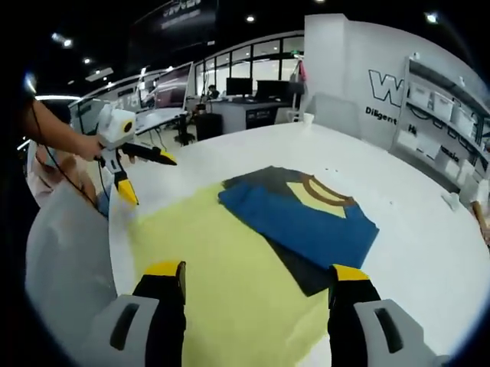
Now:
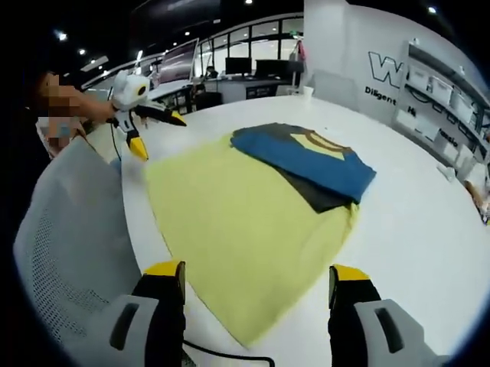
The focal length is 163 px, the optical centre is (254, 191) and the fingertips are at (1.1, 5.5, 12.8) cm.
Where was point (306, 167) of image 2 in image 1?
[300, 236]
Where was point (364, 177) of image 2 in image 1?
[364, 241]
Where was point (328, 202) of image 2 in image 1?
[319, 282]
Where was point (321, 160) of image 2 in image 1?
[319, 222]
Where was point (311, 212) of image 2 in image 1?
[300, 294]
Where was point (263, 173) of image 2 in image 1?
[251, 244]
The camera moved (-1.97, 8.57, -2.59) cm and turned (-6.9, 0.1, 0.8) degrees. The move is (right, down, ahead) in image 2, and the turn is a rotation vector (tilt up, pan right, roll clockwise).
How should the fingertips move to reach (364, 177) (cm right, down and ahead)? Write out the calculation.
Same point in image 1: (364, 241)
Lens distortion: too large to triangulate
Depth: about 27.2 cm
Right of the camera: about 22.0 cm
Down from the camera: about -2.7 cm
Offset = (right, down, depth) - fingertips = (22.0, -2.7, 27.2) - (1.1, 5.5, 12.8) = (20.9, -8.2, 14.4) cm
Between the fingers? no
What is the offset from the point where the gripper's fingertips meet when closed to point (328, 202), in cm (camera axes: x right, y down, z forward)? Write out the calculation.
Same point in image 1: (319, 282)
Lens distortion: too large to triangulate
Depth: about 23.0 cm
Right of the camera: about 11.2 cm
Down from the camera: about 1.7 cm
Offset = (right, down, depth) - fingertips = (11.2, 1.7, 23.0) - (1.1, 5.5, 12.8) = (10.1, -3.8, 10.2) cm
Between the fingers? no
